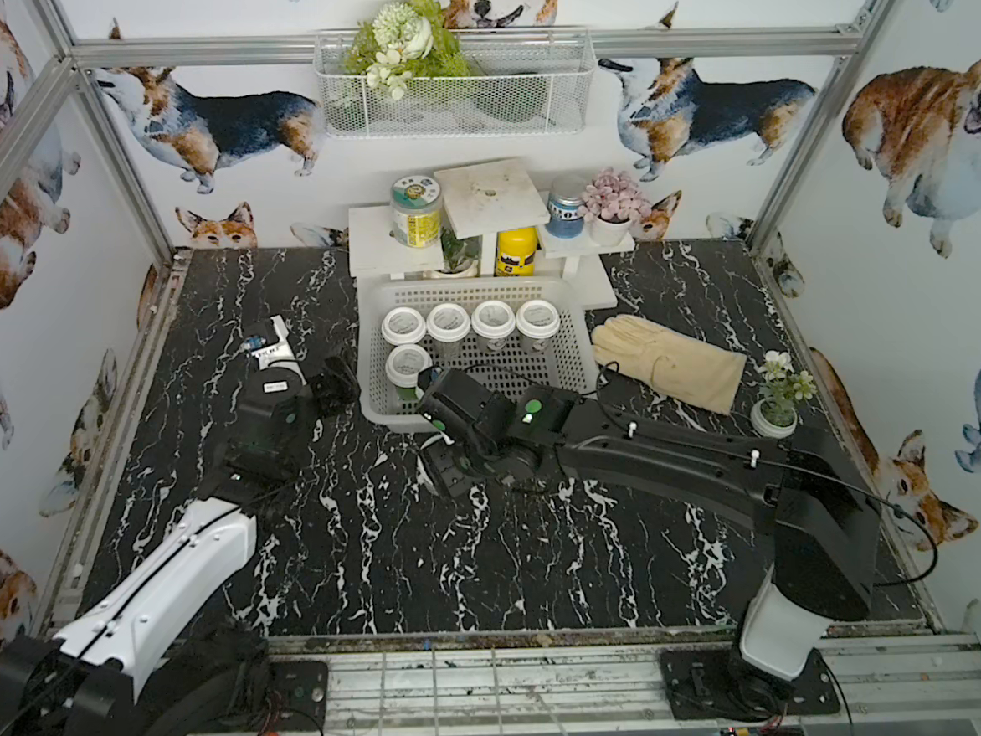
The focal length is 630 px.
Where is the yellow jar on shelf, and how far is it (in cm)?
(516, 251), 109.9 cm
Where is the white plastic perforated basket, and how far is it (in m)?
(571, 360), 0.987 m
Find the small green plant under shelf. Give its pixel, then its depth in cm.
(458, 253), 112.4 cm
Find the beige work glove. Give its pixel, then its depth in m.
(653, 350), 1.077 m
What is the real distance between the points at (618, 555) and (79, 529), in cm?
79.1
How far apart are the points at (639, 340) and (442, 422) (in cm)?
56.8
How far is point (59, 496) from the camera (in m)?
0.92
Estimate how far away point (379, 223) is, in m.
1.05
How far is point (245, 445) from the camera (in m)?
0.63
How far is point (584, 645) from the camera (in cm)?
80.9
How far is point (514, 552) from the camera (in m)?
0.86
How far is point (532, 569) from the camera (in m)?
0.85
